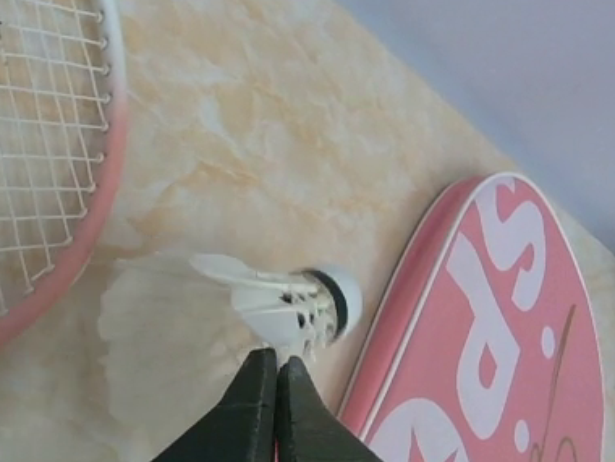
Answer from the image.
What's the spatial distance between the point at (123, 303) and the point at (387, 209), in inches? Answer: Somewhere around 6.9 in.
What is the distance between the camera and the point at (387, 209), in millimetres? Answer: 335 mm.
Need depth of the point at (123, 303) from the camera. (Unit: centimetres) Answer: About 19.6 cm from the camera.
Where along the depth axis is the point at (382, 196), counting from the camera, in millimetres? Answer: That's 334 mm.
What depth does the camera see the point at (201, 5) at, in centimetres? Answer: Estimated at 25.8 cm.
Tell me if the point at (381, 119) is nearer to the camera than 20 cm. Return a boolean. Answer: False
